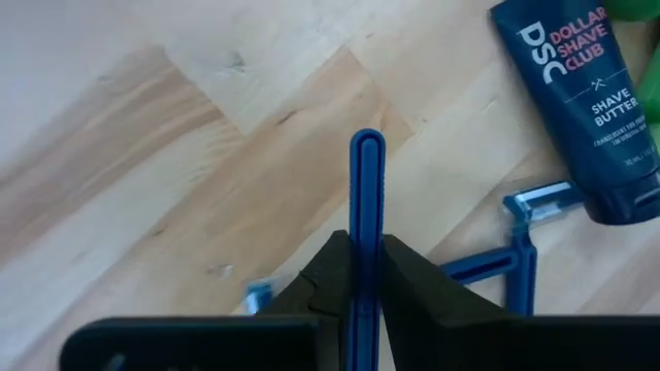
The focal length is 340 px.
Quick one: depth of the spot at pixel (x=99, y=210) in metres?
0.110

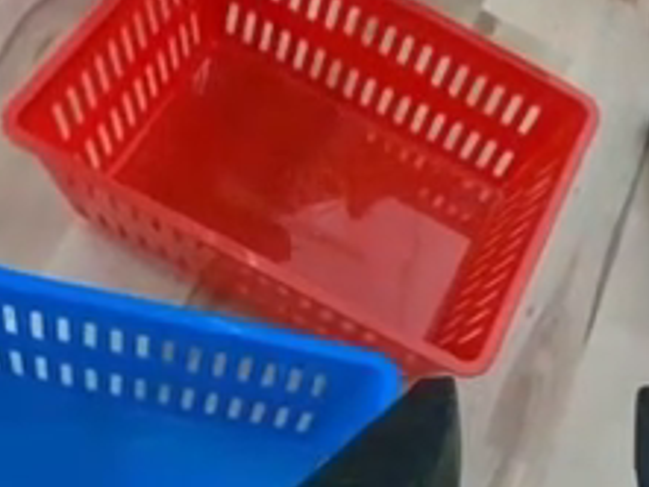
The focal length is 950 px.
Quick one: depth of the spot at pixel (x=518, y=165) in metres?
0.337

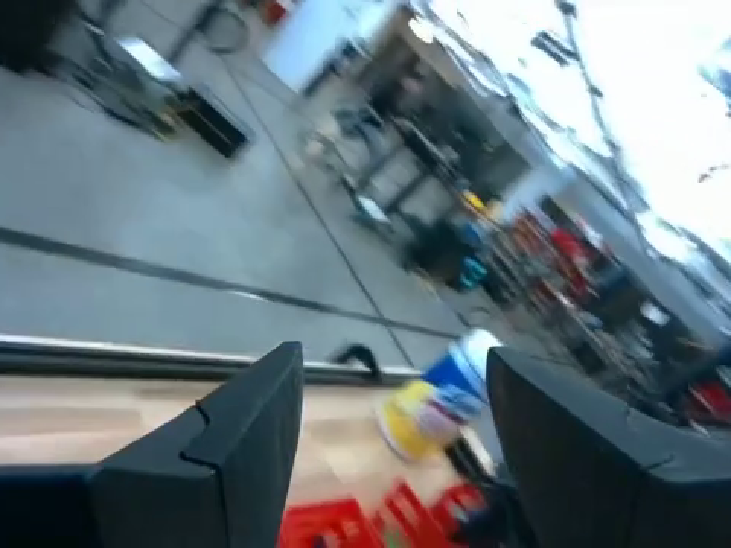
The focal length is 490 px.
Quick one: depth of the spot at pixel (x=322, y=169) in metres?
3.899

